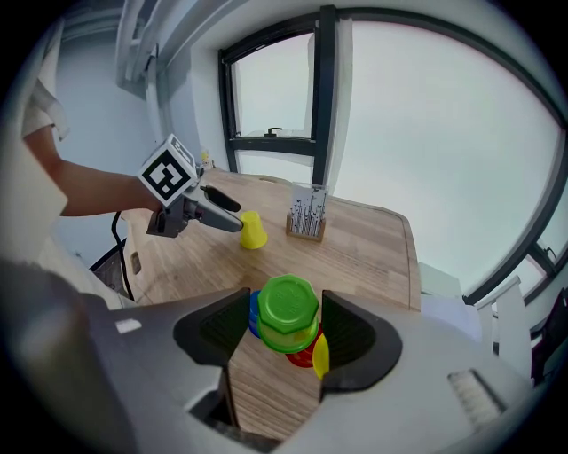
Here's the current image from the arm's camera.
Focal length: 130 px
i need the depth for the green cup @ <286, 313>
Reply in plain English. Along the camera's viewing axis, the green cup @ <286, 313> is 9 centimetres out.
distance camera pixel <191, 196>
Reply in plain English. Along the camera's viewing axis, pixel <191, 196> is 18 centimetres out.
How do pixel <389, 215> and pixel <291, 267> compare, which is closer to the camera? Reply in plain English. Depth-wise, of pixel <389, 215> and pixel <291, 267>, the nearer is pixel <291, 267>.
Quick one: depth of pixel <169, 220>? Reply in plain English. Along the camera's viewing axis, pixel <169, 220> is 18 centimetres out.
